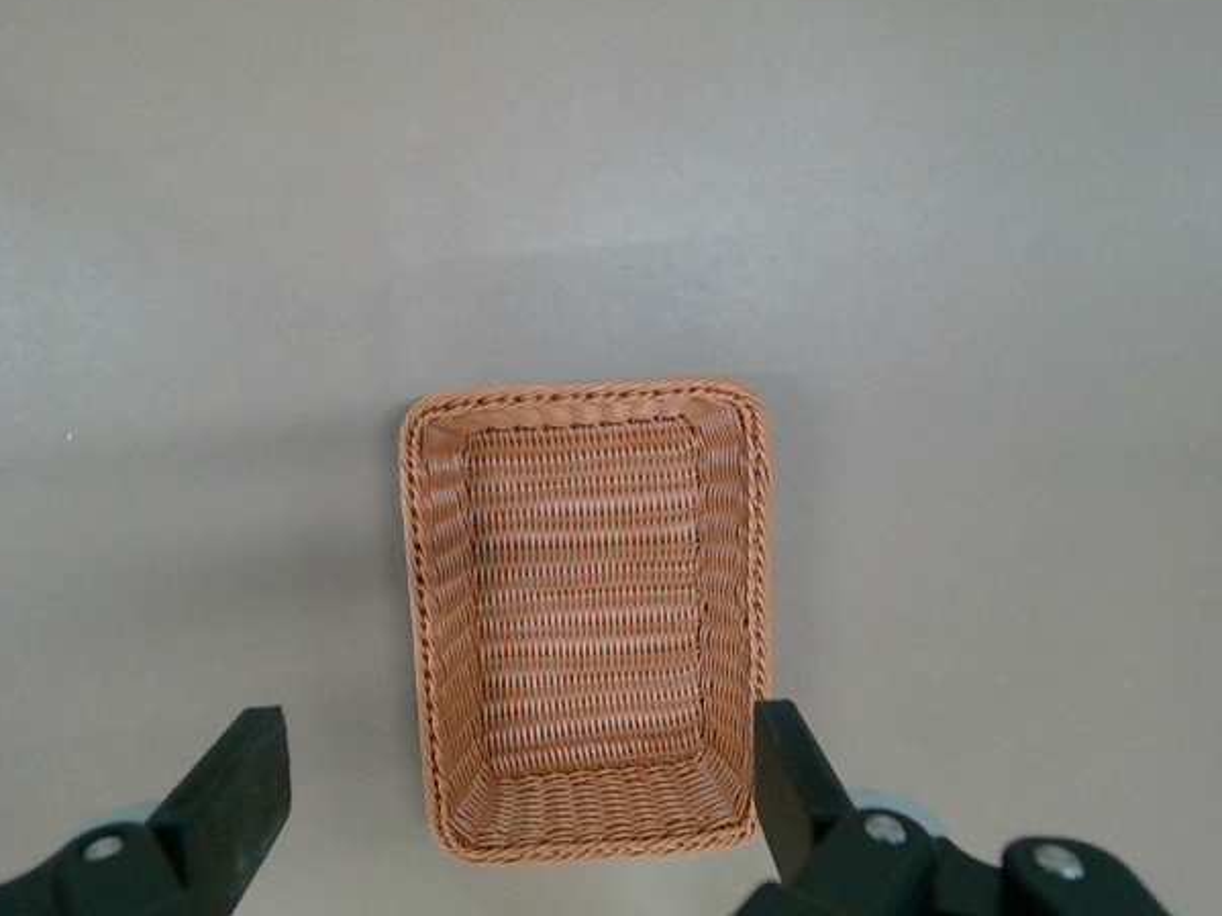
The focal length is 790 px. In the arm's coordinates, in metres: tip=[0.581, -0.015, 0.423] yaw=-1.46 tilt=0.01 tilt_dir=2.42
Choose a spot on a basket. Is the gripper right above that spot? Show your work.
Basket: at (419, 608)
Spot straight below the gripper: (557, 443)
Gap right in the image ~ -0.093 m
Gap up in the image ~ -0.103 m
Image right, in the arm's axes = (cos(yaw), sin(yaw)) = (cos(-1.46), sin(-1.46)) = (0.111, -0.994)
Image up, in the arm's axes = (-sin(yaw), cos(yaw)) = (0.994, 0.111)
Move = gap right * image right + gap up * image up = -0.093 * (0.111, -0.994) + (-0.103) * (0.994, 0.111) = (-0.113, 0.081) m
Goal = tip + move = (0.581, -0.015) + (-0.113, 0.081) = (0.468, 0.066) m
Distance to move = sqrt((-0.113)**2 + 0.081**2) = 0.139 m
Lined up (within 0.02 m)? 0.139 >= 0.02, so no
